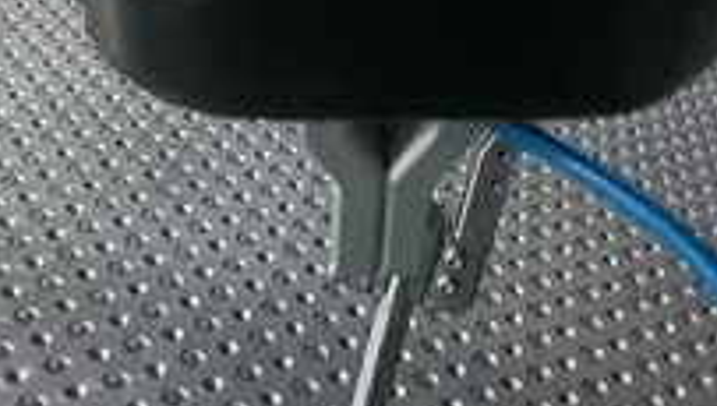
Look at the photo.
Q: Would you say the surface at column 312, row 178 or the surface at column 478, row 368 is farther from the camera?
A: The surface at column 312, row 178 is more distant.
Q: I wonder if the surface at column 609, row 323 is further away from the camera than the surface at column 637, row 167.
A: No.
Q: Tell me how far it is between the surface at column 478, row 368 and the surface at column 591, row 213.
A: The distance is about 14.2 centimetres.
